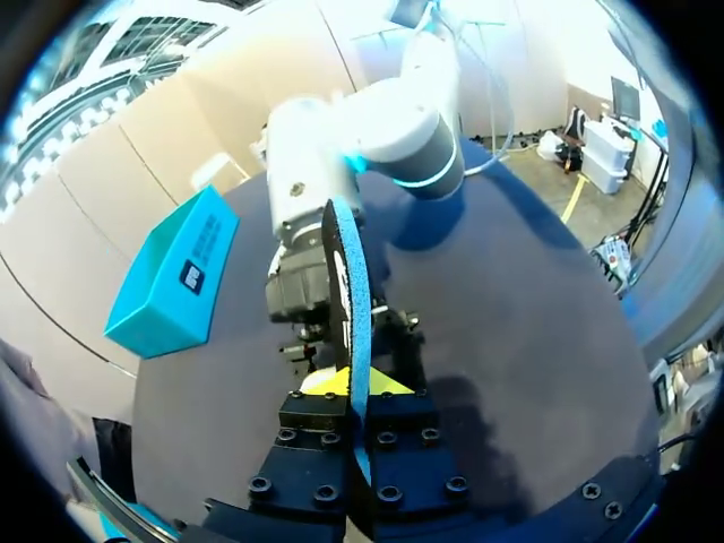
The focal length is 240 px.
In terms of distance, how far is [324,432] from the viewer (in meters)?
0.072

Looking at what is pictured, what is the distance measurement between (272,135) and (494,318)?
1.092ft

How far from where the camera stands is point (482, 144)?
1733 millimetres

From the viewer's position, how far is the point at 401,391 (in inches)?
3.60

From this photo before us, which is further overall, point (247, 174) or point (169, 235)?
point (247, 174)

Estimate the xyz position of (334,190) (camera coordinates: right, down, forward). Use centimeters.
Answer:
(-2.3, -7.8, 20.4)

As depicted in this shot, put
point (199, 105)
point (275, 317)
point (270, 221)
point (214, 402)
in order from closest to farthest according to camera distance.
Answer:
point (275, 317)
point (214, 402)
point (270, 221)
point (199, 105)

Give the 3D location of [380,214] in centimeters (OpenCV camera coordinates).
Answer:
(3.6, -10.9, 40.6)

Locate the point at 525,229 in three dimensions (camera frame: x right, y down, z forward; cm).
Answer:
(24.9, -7.2, 29.3)

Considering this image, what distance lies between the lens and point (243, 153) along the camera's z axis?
1.938m

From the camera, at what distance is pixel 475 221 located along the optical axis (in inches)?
13.03

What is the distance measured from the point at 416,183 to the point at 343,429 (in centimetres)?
25.5

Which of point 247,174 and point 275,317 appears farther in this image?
point 247,174

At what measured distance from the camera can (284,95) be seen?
5.027 ft

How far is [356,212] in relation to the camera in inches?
8.50

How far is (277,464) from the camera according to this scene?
5.3 centimetres

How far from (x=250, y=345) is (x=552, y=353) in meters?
0.403

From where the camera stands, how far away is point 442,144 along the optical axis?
20.8 cm

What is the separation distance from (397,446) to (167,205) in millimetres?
2576

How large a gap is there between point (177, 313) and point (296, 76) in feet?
6.691

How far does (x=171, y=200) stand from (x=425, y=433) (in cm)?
258.5

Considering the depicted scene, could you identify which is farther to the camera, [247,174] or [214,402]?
[247,174]

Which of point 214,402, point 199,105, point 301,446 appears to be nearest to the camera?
point 301,446
